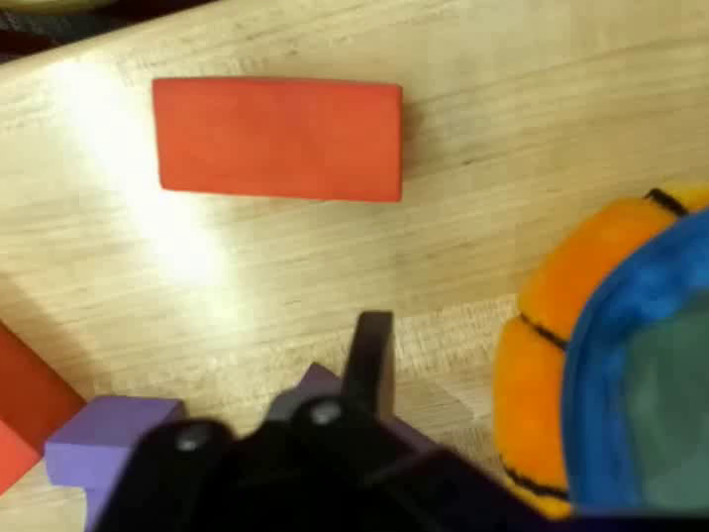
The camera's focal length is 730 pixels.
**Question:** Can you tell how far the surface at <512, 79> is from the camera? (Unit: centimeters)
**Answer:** 24.8

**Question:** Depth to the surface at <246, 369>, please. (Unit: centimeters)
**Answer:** 30.6

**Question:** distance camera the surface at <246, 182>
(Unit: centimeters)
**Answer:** 24.3

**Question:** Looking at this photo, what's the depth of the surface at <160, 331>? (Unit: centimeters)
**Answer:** 30.8

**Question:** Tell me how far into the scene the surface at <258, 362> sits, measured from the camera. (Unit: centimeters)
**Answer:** 30.3

